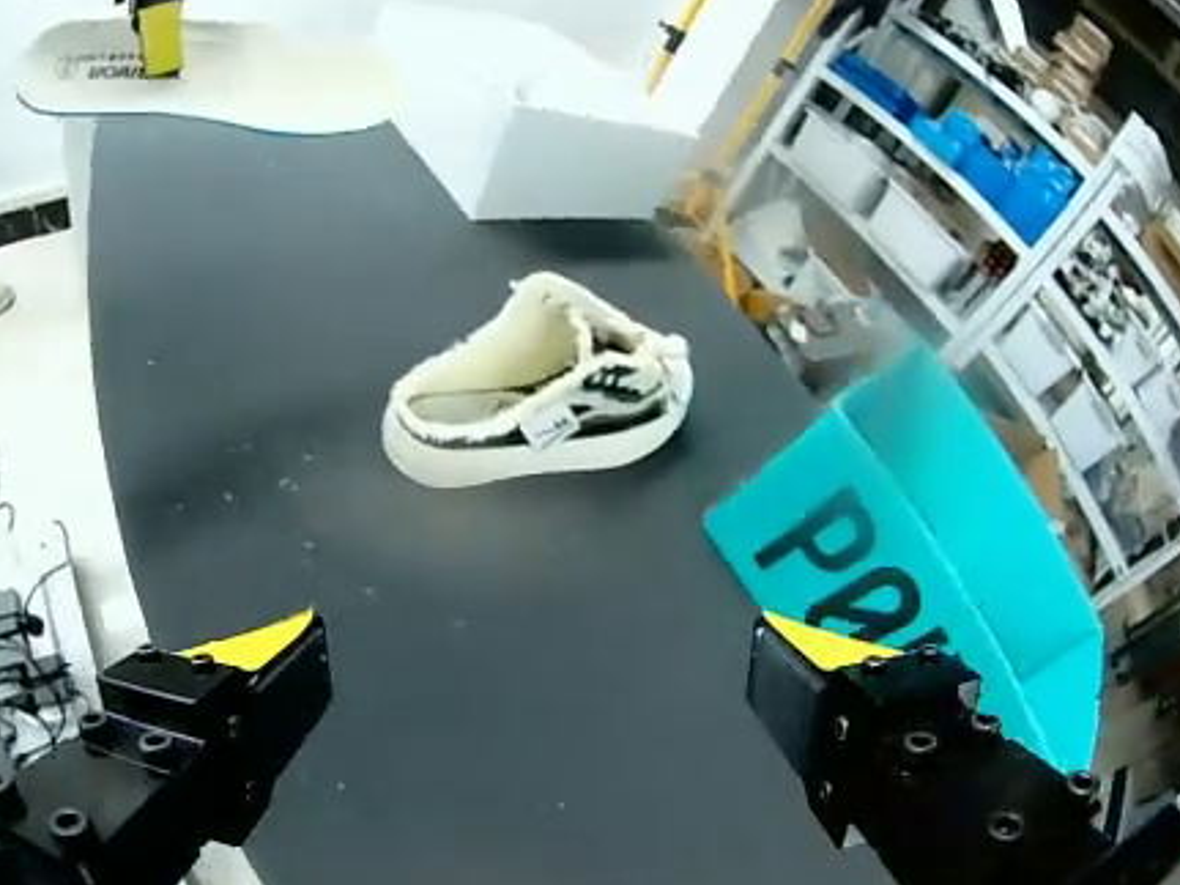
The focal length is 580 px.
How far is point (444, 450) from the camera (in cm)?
35.6
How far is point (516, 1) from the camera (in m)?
1.474
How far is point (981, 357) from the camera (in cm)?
172.4
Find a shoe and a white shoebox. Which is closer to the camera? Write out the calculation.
Shoe: at (562, 387), depth ≈ 35.3 cm
White shoebox: at (527, 127), depth ≈ 51.4 cm
Depths: 35.3 < 51.4
Closer to the camera: shoe
